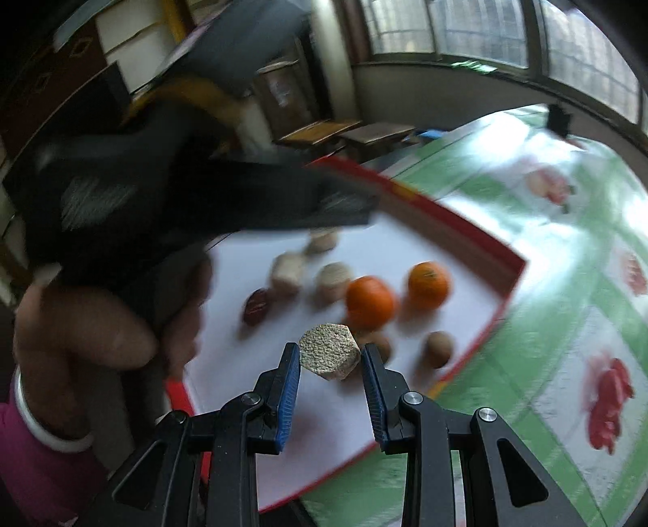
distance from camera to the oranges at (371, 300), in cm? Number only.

14.7

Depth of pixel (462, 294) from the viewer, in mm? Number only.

170

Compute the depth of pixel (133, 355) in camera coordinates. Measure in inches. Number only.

2.4

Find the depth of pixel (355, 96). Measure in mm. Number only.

1471

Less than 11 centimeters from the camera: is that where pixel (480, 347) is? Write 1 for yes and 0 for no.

0

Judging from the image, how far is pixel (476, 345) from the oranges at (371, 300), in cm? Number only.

6.9

